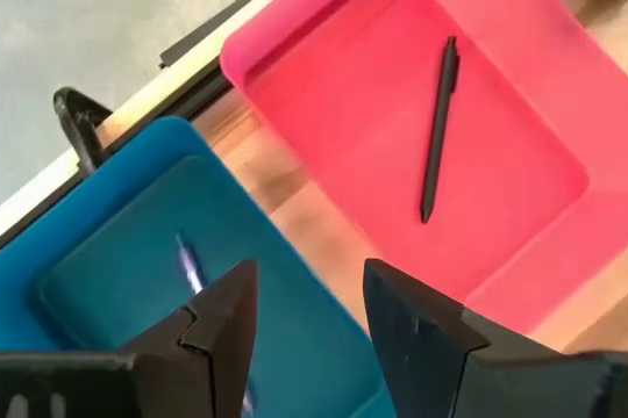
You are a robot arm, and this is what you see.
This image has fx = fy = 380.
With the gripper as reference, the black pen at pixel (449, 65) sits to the right.
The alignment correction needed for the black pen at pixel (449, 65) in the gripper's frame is 11.7 centimetres right and 6.3 centimetres up.
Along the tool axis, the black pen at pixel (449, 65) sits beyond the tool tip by 21.3 centimetres.
